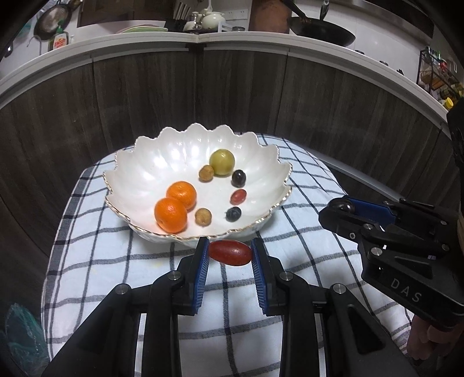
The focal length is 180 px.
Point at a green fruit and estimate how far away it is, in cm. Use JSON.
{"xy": [221, 160], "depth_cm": 30.2}
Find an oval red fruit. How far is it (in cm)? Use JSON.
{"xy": [228, 251], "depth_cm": 11.1}
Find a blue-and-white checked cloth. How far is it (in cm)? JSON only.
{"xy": [97, 253], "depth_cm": 18.7}
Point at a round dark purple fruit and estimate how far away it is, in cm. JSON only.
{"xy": [239, 177], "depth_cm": 29.5}
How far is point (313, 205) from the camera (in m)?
0.289
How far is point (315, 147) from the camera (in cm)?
55.6
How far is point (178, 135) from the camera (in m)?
0.342
